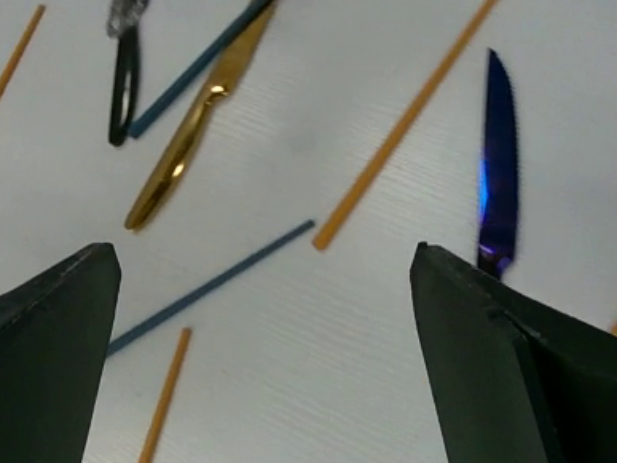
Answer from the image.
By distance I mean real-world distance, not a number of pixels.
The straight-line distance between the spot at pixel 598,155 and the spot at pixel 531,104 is 0.042 m.
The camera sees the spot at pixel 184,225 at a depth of 0.374 m.
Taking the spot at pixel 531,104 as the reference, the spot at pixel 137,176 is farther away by 0.052 m.
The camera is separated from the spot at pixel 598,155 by 0.323 m.
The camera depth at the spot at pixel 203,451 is 0.345 m.
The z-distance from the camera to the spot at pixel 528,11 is 0.346 m.
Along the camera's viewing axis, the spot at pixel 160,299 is 0.368 m out.
